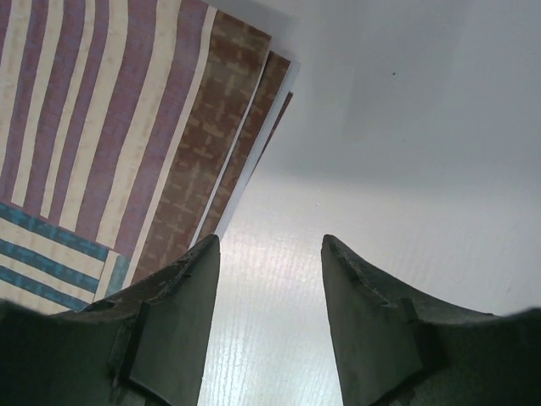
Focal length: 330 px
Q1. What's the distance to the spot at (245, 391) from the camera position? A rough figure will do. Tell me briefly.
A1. Looks like 24cm.

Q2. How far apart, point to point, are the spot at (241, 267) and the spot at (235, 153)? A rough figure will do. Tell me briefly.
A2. Around 7cm.

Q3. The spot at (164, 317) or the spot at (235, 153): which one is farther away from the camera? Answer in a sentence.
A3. My answer is the spot at (235, 153).

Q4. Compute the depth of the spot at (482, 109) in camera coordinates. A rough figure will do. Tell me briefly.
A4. Close to 17cm.

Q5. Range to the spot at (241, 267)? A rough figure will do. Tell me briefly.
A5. Roughly 21cm.

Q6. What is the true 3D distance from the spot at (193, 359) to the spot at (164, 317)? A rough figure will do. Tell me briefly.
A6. Somewhere around 3cm.

